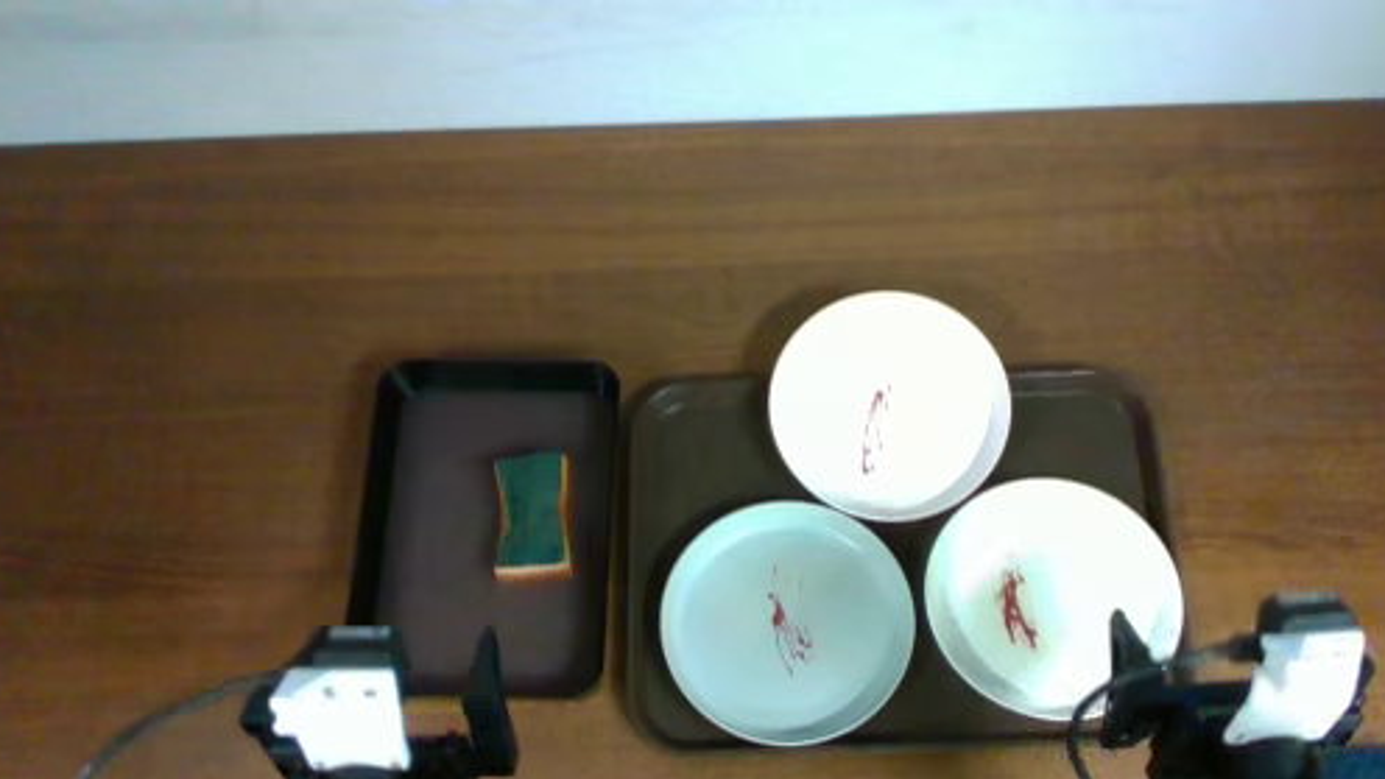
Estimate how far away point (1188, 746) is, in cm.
68.4
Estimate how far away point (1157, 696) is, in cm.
68.1
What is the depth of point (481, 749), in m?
0.724
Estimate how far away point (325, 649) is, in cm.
76.7
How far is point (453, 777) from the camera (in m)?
0.707
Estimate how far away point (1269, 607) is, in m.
0.764
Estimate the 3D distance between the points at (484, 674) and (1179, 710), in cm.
38.1
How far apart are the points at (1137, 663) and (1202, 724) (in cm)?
4.9
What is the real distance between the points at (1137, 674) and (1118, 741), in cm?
4.6
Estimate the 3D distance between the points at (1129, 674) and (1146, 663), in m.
0.016
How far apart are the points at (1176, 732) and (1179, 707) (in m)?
0.013
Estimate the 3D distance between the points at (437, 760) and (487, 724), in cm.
3.5
